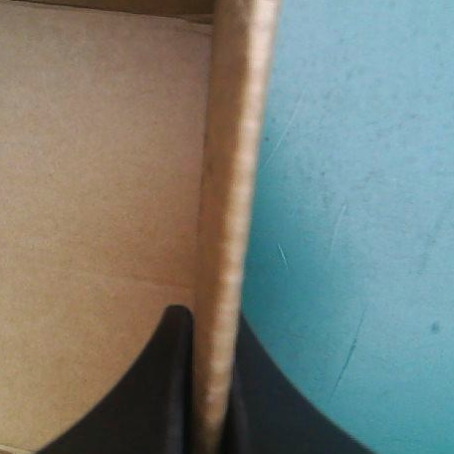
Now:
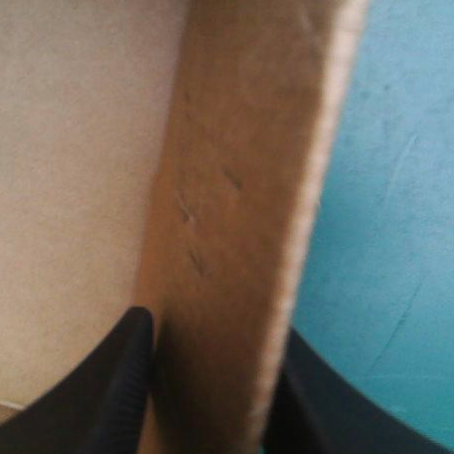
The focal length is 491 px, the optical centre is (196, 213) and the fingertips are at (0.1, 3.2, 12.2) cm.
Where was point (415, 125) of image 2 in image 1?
[345, 198]
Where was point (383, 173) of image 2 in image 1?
[327, 233]
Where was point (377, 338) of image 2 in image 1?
[337, 361]
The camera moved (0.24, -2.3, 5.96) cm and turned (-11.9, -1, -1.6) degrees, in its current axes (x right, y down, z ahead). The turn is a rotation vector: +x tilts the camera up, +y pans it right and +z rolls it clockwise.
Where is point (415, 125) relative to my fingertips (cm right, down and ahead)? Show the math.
Same point in image 1: (345, 198)
Lens distortion: small
Without the rotation = (345, 198) rotated by (11.9, 1, 1.6) degrees = (361, 98)
Parallax in x = 361 - 415 = -54 px
Pixels from centre = 361 - 196 = 165 px
Depth = (focal length × move right - pixels from centre × move ahead) / parallax = (491 × 0.24 - 165 × 5.96) / (-54) = (117.84 - 983.4) / (-54) = -865.56 / (-54) = 16.0 cm
Right of the camera = (x - centre x) × depth / focal length = (415 - 196) × 16.0 / 491 = 7.1 cm
Down from the camera = (y - centre y) × depth / focal length = (125 - 213) × 16.0 / 491 = -2.9 cm
Offset = (right, down, depth) - fingertips = (7.1, -2.9, 16.0) - (0.1, 3.2, 12.2) = (7.0, -6.1, 3.8) cm
Would the fingertips close on that exact spot? no
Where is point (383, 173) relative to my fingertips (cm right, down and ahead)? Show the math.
Same point in image 1: (327, 233)
Lens distortion: small
Without the rotation = (327, 233) rotated by (11.9, 1, 1.6) degrees = (339, 134)
Parallax in x = 339 - 383 = -44 px
Pixels from centre = 339 - 196 = 143 px
Depth = (focal length × move right - pixels from centre × move ahead) / parallax = (491 × 0.24 - 143 × 5.96) / (-44) = (117.84 - 852.28) / (-44) = -734.44 / (-44) = 16.7 cm
Right of the camera = (x - centre x) × depth / focal length = (383 - 196) × 16.7 / 491 = 6.4 cm
Down from the camera = (y - centre y) × depth / focal length = (173 - 213) × 16.7 / 491 = -1.4 cm
Offset = (right, down, depth) - fingertips = (6.4, -1.4, 16.7) - (0.1, 3.2, 12.2) = (6.3, -4.6, 4.5) cm
Would the fingertips close on that exact spot? no
